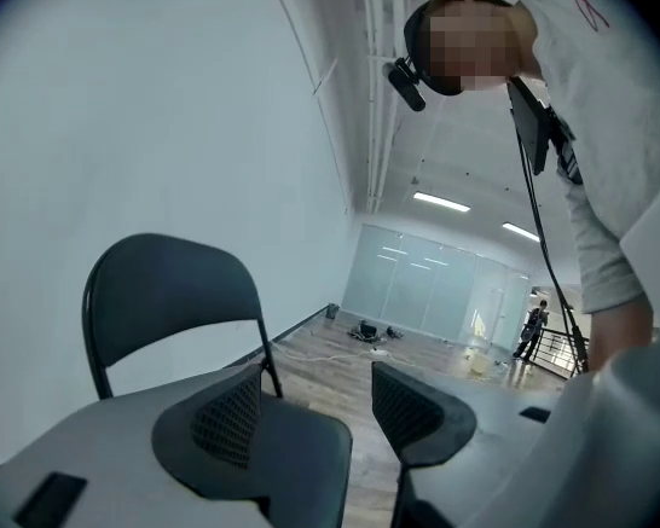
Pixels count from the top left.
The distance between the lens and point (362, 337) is 100.4 inches.
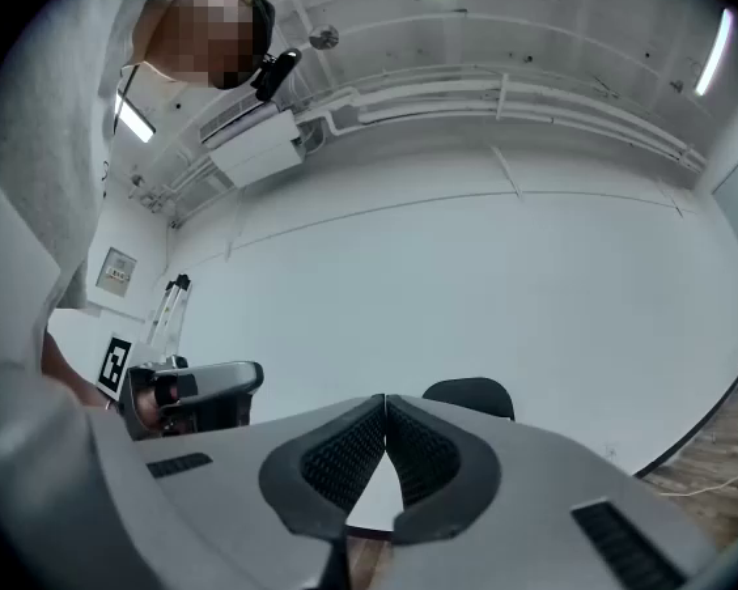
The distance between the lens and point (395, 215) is 51.1 inches.
